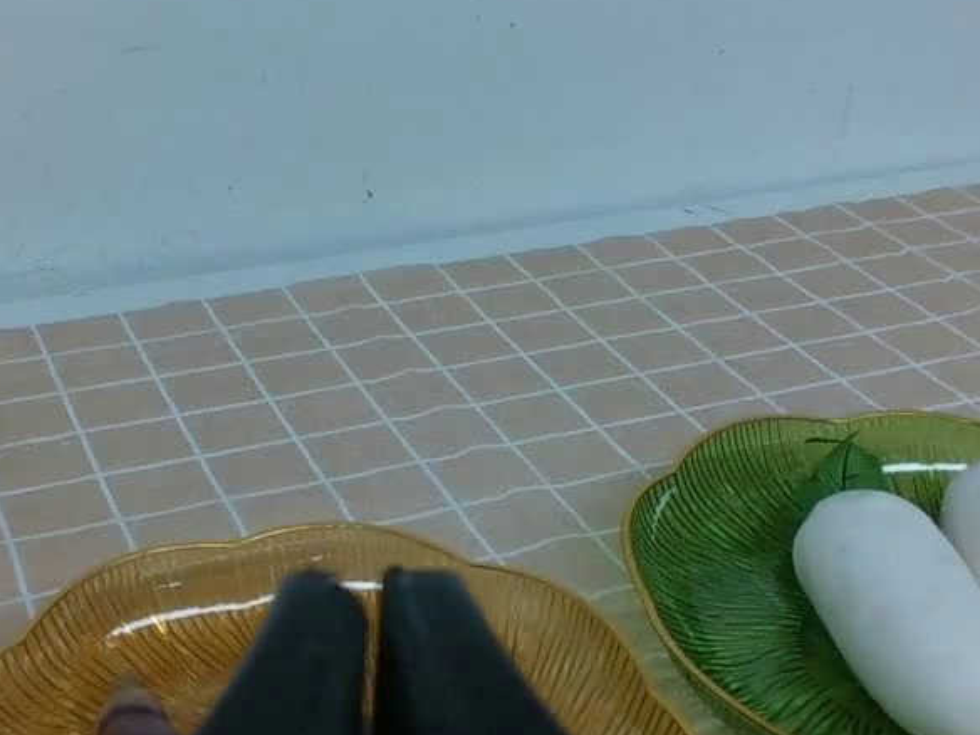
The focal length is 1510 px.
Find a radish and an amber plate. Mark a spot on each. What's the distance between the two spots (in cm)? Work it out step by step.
Radish: pixel (913, 621), depth ~ 54.7 cm
Amber plate: pixel (160, 616), depth ~ 56.5 cm
Difference across the image ~ 27.3 cm
Depth difference = 56.5 - 54.7 = 1.8 cm
Total distance = sqrt(difference across the image**2 + depth difference**2) = sqrt(27.3**2 + 1.8**2) = 27.4 cm
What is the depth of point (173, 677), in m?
0.56
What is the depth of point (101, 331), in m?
0.83
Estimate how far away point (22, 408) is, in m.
0.76
